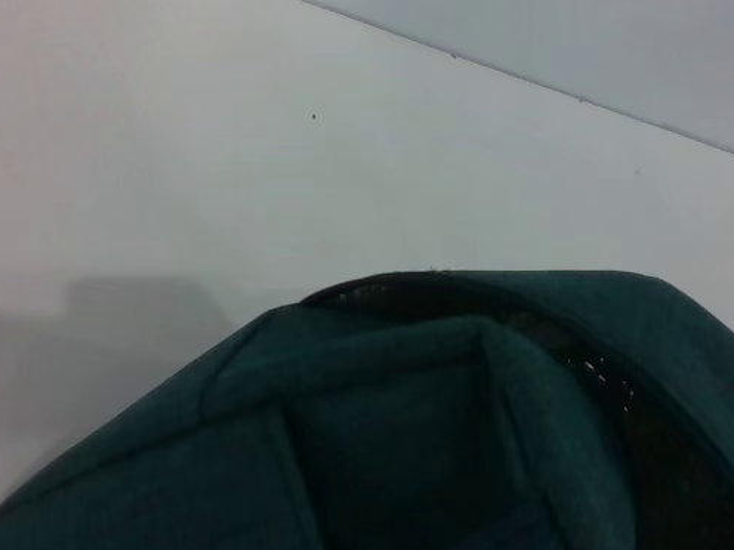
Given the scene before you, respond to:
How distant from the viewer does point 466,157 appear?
0.505 meters

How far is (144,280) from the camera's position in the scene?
0.326 meters

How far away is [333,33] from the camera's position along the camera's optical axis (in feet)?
1.521

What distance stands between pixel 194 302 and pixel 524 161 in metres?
0.273

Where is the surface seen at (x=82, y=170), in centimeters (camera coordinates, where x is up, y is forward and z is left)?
(3.8, 32.6, 10.3)

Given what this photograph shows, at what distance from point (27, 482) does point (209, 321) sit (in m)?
0.103

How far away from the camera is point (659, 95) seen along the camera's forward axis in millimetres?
643

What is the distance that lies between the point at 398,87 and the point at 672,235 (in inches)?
10.28

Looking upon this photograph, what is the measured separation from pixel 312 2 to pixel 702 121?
372mm

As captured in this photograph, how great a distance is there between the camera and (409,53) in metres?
0.504

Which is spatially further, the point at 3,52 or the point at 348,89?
the point at 348,89

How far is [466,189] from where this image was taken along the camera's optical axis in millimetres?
492

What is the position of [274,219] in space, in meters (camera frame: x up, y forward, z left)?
(0.024, 0.384, 0.040)

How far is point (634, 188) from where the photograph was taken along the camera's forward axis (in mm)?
629

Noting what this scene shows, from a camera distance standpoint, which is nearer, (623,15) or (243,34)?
(243,34)

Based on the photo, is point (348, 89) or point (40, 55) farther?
point (348, 89)

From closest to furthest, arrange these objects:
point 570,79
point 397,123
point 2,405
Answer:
point 2,405 → point 397,123 → point 570,79

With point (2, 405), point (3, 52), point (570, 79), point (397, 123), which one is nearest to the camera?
point (2, 405)

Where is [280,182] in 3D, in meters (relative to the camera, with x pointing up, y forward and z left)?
(0.041, 0.396, 0.038)

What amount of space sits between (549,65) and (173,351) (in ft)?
1.142

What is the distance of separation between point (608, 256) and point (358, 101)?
0.207 metres

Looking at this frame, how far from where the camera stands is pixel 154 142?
0.354 metres

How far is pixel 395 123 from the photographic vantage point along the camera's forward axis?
1.545 ft
